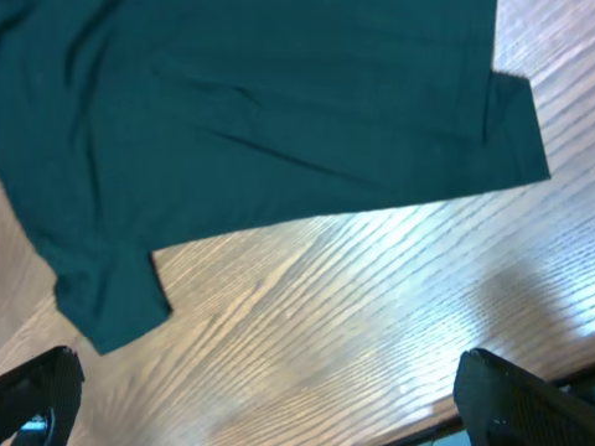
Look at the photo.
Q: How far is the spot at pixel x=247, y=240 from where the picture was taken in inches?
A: 16.0 in.
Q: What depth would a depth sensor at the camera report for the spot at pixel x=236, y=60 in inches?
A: 14.3 in.
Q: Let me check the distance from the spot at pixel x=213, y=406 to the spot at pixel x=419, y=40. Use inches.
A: 17.4 in.
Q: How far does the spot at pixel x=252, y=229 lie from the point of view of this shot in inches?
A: 15.8 in.
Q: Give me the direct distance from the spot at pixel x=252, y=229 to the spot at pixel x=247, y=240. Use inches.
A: 0.5 in.
